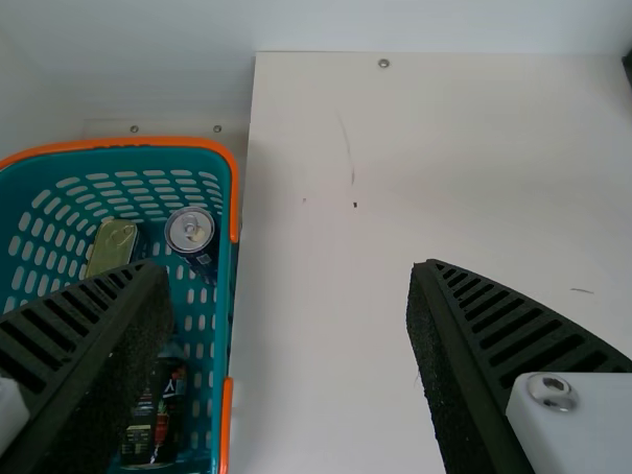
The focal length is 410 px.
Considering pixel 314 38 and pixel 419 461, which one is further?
pixel 314 38

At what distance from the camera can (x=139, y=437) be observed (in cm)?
44.7

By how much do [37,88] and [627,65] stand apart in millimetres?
802

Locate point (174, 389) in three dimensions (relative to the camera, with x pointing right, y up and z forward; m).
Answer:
(-0.165, -0.179, 0.477)

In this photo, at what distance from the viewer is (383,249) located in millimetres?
445

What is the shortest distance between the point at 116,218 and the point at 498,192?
1.630 feet

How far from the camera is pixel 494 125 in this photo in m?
0.497

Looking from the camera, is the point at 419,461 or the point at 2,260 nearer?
the point at 419,461

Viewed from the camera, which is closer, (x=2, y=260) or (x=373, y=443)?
(x=373, y=443)

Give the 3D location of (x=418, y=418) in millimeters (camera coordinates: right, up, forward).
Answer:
(98, -173, 387)

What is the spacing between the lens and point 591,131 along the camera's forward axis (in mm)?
493

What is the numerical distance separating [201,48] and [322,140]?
211 millimetres

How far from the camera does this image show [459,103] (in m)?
0.508

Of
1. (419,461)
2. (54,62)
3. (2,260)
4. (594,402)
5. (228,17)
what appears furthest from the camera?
(54,62)

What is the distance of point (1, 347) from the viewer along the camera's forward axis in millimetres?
78

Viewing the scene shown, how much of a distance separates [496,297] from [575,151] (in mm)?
484

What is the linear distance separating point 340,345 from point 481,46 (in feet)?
1.381

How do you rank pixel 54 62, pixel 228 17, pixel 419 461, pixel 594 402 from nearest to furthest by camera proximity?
pixel 594 402 < pixel 419 461 < pixel 228 17 < pixel 54 62

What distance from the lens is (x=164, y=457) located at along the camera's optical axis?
0.452m

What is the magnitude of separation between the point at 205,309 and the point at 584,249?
0.472 m

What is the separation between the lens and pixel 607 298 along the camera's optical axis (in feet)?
1.391

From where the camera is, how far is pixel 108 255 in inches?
21.40

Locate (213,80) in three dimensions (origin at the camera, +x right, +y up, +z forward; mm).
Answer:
(-149, 227, 589)
